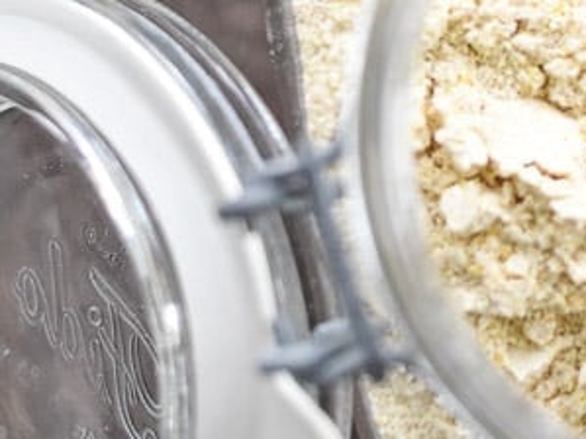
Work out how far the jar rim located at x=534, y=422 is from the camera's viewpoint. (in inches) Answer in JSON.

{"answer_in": 13.0}

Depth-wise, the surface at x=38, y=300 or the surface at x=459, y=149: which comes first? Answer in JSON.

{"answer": "surface at x=459, y=149"}

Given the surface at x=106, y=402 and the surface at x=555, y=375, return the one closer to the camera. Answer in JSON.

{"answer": "surface at x=555, y=375"}

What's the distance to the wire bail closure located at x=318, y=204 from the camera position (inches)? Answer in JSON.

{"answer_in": 13.4}

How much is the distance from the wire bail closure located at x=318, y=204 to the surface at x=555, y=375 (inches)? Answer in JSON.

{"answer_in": 1.4}

